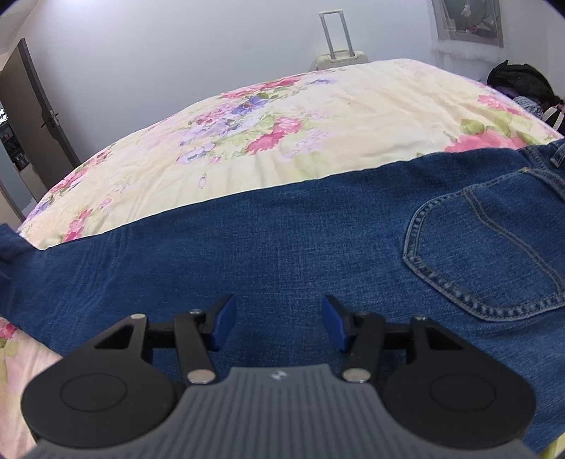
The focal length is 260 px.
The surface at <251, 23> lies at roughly 57.0 inches from the camera.
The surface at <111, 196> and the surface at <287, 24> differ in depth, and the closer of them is the surface at <111, 196>.
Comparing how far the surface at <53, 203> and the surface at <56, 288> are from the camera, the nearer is the surface at <56, 288>.
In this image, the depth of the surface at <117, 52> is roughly 58.7 inches.
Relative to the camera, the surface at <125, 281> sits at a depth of 9.6 inches.
